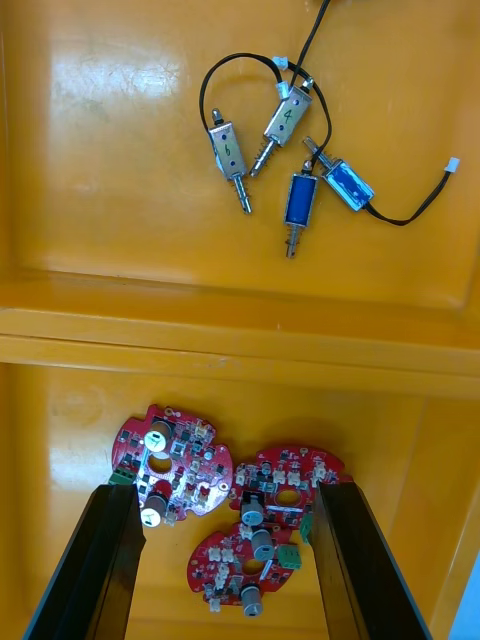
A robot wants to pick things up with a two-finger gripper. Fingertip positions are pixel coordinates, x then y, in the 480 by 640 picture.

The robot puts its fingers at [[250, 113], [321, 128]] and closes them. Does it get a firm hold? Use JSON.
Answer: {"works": true}

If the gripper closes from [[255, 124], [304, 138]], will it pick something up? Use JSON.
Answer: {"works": true}

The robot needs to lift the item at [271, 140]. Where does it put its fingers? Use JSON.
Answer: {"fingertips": [[248, 117], [322, 130]]}

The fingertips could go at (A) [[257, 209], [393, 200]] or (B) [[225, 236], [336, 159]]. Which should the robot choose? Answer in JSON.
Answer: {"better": "A", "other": "slips"}

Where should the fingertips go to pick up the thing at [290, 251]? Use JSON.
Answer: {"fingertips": [[263, 227], [380, 164]]}

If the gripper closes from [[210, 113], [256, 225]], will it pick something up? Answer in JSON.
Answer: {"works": true}

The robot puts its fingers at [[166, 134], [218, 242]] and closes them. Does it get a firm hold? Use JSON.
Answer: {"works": false, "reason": "misses"}

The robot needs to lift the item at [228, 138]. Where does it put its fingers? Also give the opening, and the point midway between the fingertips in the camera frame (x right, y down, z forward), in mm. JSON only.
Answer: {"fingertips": [[206, 182], [262, 161]], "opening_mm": 36, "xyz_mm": [2, -84, 237]}

